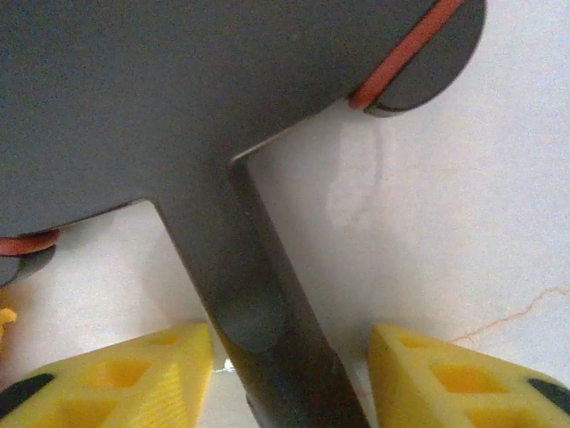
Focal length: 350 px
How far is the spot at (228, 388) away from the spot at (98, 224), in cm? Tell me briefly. 5.5 centimeters
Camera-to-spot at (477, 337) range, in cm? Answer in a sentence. It's about 9.3 centimeters away.
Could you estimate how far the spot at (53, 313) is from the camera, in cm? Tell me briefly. Maybe 8.9 centimeters.
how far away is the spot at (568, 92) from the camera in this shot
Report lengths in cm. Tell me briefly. Approximately 8.1 centimeters.
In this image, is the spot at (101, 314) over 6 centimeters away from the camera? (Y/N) Y.
